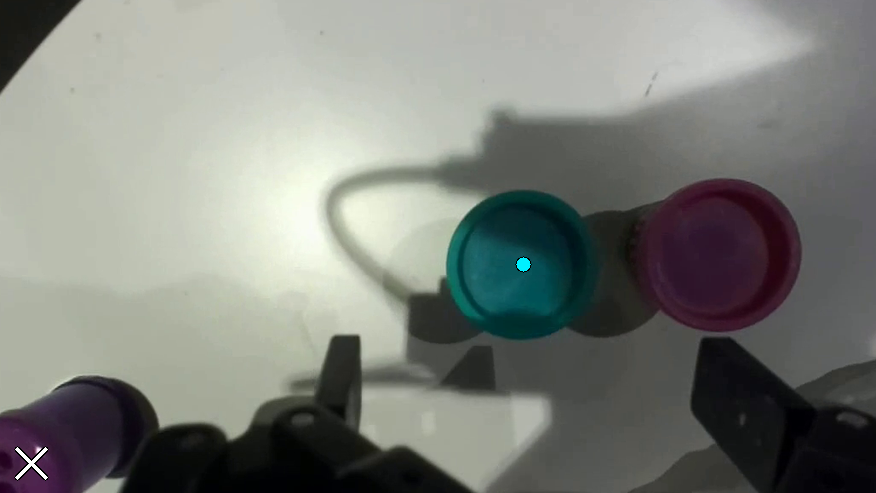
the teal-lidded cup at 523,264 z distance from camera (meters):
0.215
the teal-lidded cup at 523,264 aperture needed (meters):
0.051
